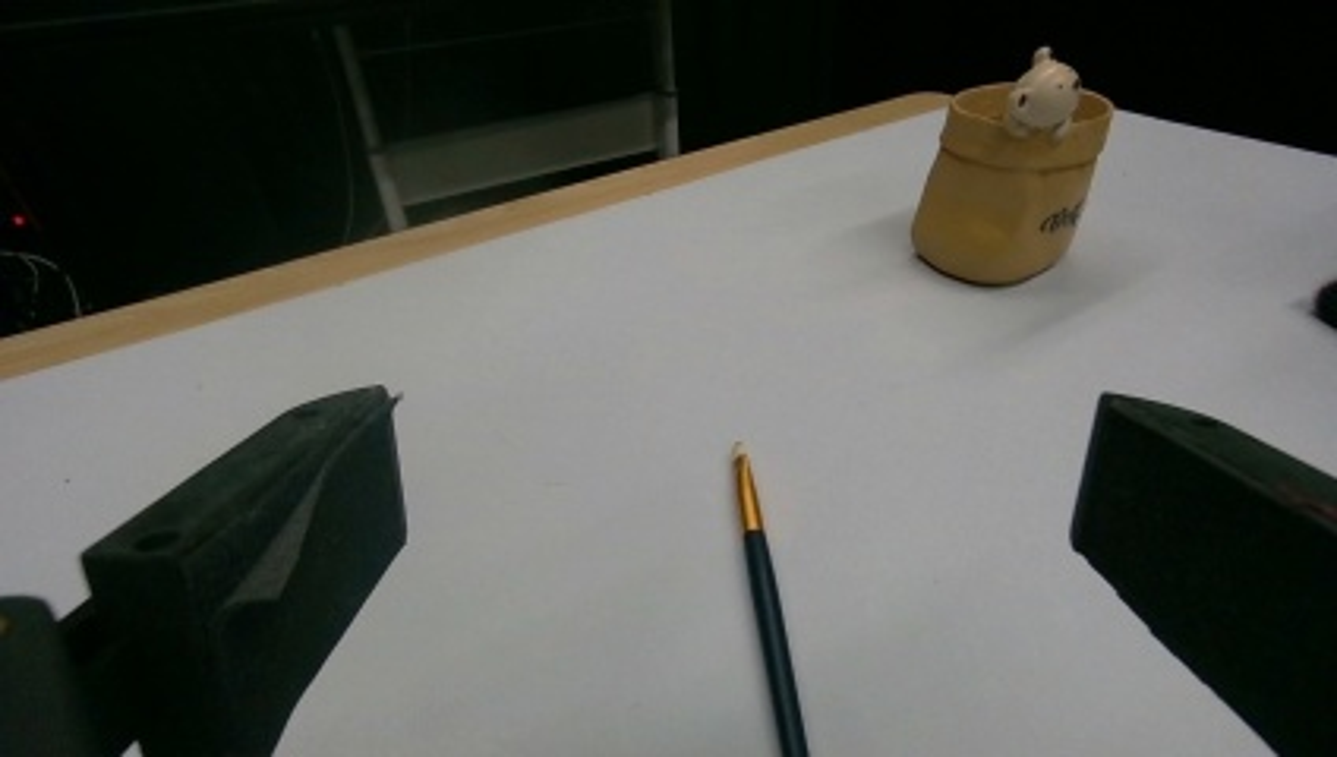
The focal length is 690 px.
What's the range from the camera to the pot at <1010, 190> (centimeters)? Roughly 31.3 centimeters.
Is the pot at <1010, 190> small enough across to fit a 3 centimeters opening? No.
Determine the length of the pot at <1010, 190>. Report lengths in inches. Roughly 4.1 inches.
